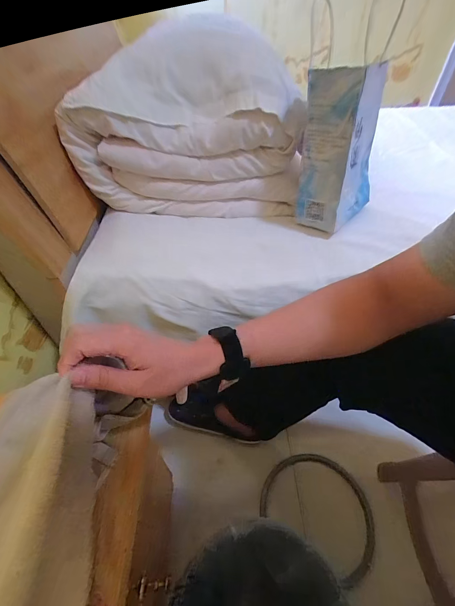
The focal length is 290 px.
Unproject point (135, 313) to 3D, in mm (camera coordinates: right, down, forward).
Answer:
(-181, 21, 569)

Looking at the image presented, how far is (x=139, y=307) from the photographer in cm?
55.7

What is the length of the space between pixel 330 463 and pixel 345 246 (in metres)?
0.550

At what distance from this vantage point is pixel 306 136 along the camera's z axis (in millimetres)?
537

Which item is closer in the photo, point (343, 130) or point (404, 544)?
point (343, 130)

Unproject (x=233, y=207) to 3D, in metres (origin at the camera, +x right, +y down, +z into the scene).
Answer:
(0.014, -0.222, 0.670)

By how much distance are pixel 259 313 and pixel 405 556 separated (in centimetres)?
63.3

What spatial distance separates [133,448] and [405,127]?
4.756ft

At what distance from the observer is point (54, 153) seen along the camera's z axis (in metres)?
0.552

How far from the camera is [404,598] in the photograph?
589 mm

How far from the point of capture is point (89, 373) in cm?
25.8

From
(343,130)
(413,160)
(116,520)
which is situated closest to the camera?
(116,520)

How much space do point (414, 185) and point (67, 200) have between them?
3.558 ft

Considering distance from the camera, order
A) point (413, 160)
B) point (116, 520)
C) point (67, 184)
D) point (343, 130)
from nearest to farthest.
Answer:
1. point (116, 520)
2. point (343, 130)
3. point (67, 184)
4. point (413, 160)

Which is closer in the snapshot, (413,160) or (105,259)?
(105,259)

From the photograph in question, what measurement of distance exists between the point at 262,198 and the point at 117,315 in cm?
41.5

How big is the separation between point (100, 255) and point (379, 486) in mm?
844

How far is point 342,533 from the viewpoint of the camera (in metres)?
0.665

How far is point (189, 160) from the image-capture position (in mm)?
614

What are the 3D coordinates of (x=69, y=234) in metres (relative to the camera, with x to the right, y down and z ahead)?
(-0.312, -0.135, 0.568)

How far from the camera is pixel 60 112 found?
1.758ft

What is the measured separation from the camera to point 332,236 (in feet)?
1.993

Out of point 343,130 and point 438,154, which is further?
point 438,154
